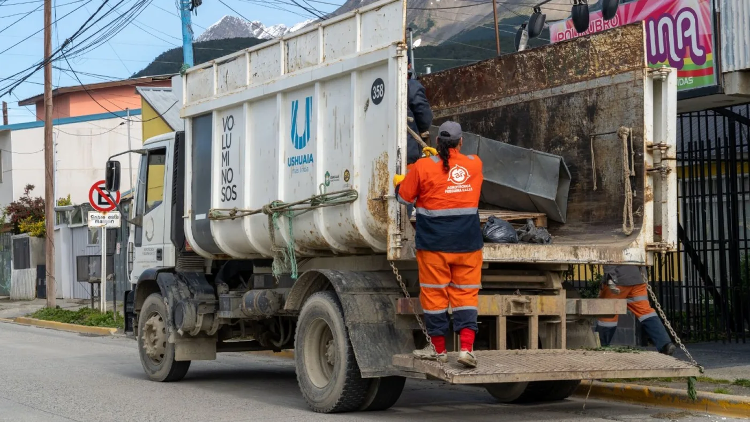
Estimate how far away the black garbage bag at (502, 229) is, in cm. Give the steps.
Opposite edges: (482, 233), (517, 233)
Actual span: about 25.7 cm
Span in the image = 517 - 482 = 35 px
Focal length: about 970 px
Distance from the camera = focal length * actual span / span in the image = 970 * 25.7 / 35 = 712.3 cm
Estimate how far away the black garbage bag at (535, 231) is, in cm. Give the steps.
Opposite edges: (516, 231), (551, 236)
Actual span: about 27.1 cm
Span in the image = sqrt((551 - 516)^2 + (236 - 231)^2) = 35 px
Distance from the camera = focal length * actual span / span in the image = 970 * 27.1 / 35 = 751.1 cm
